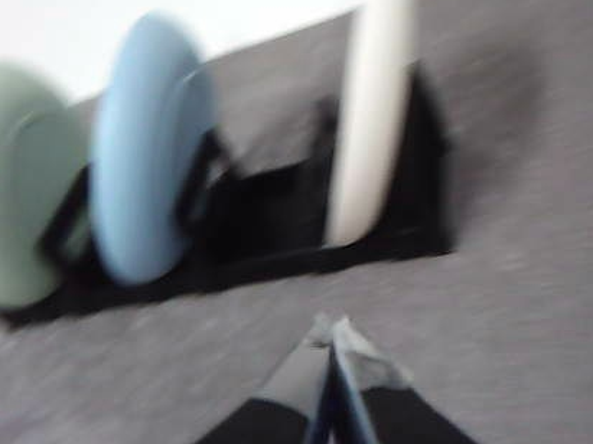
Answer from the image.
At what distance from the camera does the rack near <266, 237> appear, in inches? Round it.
About 20 inches from the camera.

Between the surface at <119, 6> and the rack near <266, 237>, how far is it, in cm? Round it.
Straight line: 45 centimeters.

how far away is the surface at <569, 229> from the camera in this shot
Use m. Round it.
Around 0.39 meters.

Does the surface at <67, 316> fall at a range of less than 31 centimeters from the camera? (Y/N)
N

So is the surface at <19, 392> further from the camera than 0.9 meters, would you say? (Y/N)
N

